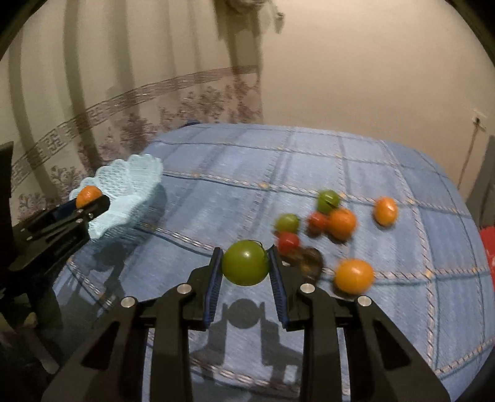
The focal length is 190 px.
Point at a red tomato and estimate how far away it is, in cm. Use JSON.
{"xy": [287, 242], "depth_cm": 19.3}
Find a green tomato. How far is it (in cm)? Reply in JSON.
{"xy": [244, 263], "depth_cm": 10.2}
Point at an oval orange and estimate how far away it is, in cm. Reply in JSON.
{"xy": [355, 275], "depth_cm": 14.6}
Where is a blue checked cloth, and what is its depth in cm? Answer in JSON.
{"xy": [229, 179], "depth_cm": 31.8}
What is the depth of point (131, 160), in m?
0.317
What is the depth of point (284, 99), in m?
0.980
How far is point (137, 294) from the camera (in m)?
0.174
